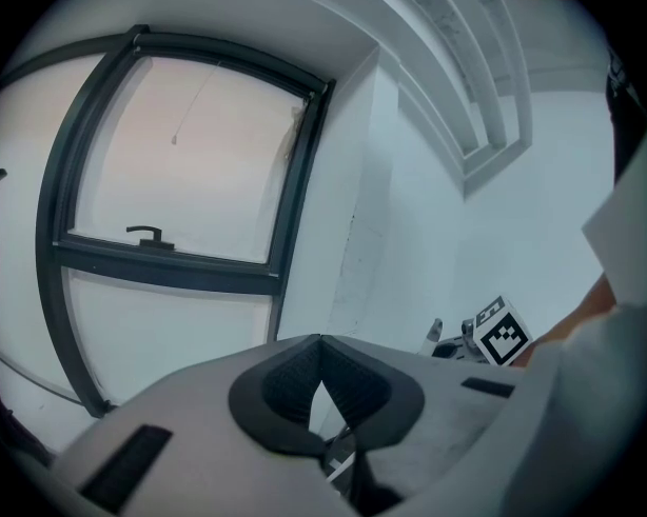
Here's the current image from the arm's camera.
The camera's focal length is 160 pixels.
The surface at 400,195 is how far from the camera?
about 465 mm
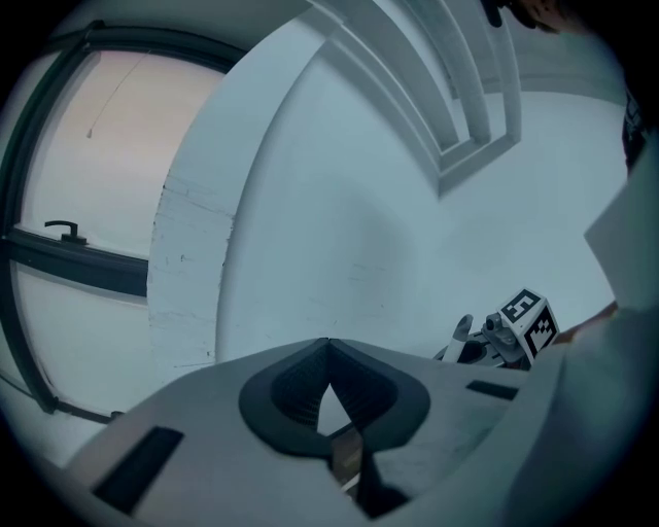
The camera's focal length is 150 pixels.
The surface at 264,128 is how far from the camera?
about 187 mm
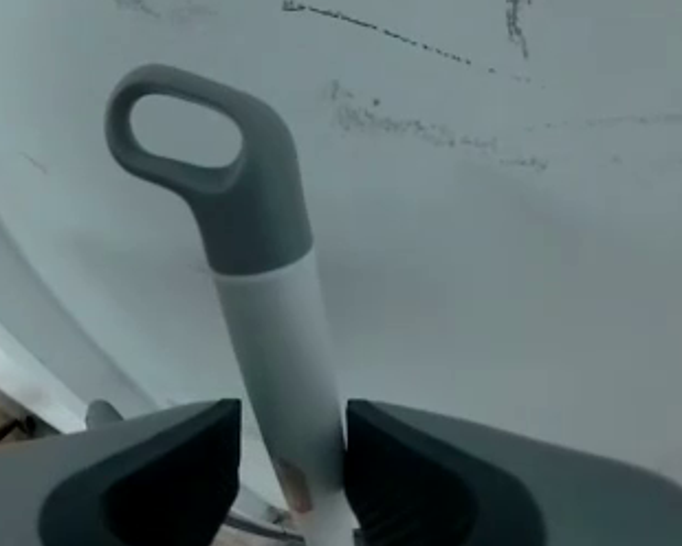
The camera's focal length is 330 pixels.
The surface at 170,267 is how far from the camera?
about 139 mm
